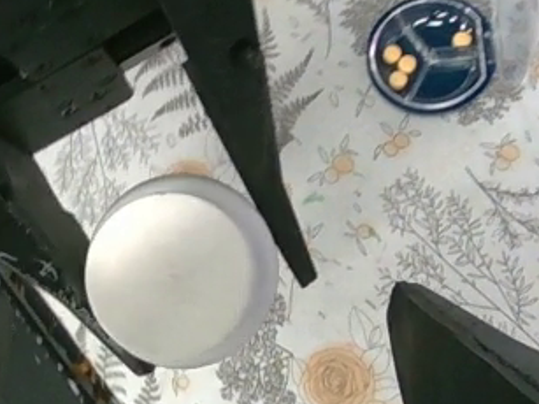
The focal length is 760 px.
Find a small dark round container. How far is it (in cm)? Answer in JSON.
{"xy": [432, 50], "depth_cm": 44.6}
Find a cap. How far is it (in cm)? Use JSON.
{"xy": [179, 271], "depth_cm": 17.1}
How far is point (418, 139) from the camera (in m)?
0.449
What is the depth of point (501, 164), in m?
0.434
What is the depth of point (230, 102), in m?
0.187
